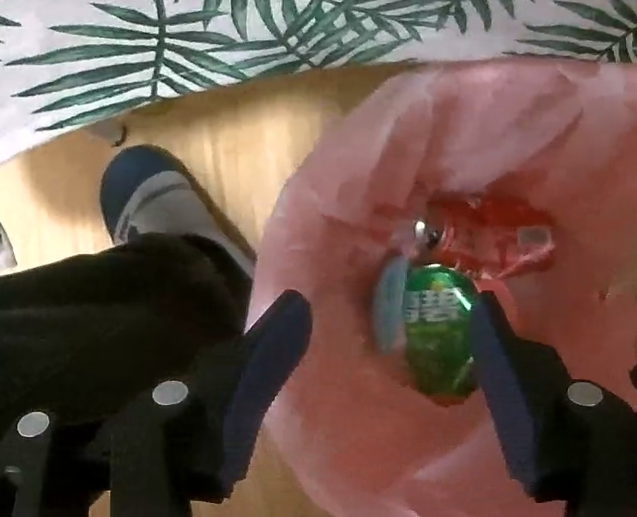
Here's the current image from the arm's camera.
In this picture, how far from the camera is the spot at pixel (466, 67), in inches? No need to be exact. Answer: 9 inches.
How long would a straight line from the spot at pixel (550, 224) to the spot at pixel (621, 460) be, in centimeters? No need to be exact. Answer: 41 centimeters.
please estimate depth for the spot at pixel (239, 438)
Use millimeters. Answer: 85 millimeters.
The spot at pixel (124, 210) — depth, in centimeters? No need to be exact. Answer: 50 centimeters.
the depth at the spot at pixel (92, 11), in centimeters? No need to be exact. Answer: 12 centimeters.
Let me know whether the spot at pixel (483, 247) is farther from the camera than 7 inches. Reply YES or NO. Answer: YES.
